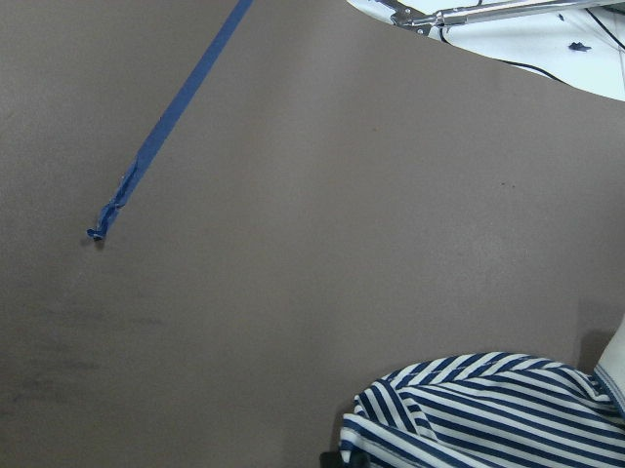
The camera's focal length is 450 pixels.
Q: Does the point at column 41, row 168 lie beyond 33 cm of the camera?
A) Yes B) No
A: B)
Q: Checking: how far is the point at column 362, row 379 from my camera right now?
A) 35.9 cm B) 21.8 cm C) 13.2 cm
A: B)
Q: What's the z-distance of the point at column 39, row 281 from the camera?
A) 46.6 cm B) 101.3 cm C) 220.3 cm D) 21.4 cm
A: D)
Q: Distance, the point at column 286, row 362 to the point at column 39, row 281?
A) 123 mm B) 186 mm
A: A)
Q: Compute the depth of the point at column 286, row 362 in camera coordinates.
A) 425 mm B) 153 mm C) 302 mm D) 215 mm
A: D)
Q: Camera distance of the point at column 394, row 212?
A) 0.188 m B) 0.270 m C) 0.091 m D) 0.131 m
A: B)
